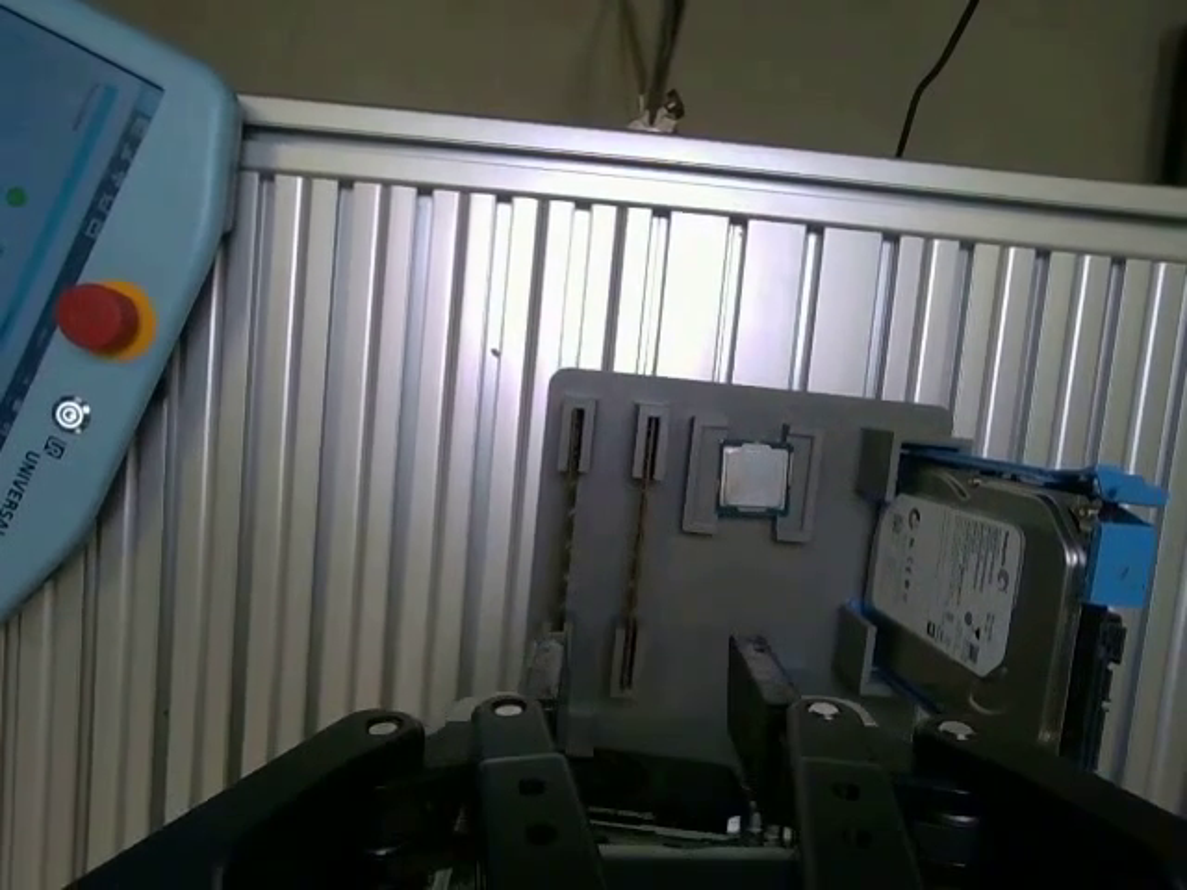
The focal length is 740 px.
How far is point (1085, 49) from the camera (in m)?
1.079
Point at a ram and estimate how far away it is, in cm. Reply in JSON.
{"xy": [635, 542], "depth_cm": 37.4}
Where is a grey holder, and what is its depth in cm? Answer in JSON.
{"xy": [740, 592], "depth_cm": 37.8}
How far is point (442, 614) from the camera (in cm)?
38.4
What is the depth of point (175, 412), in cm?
37.9
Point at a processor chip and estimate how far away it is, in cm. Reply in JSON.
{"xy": [752, 479], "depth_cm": 36.2}
